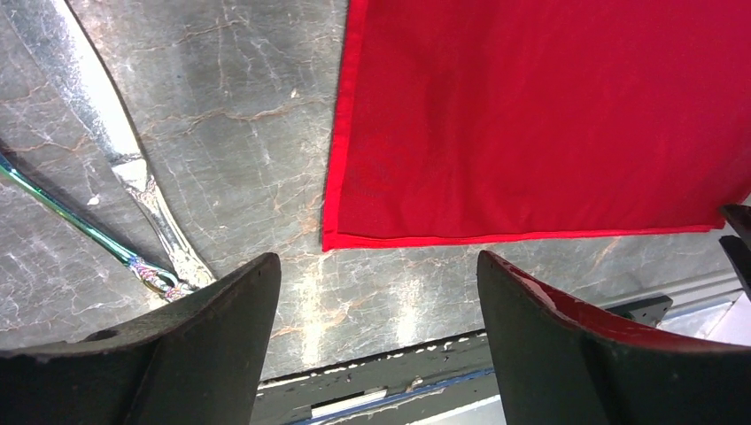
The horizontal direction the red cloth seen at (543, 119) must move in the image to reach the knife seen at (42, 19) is left.
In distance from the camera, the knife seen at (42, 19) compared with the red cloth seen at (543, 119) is closer.
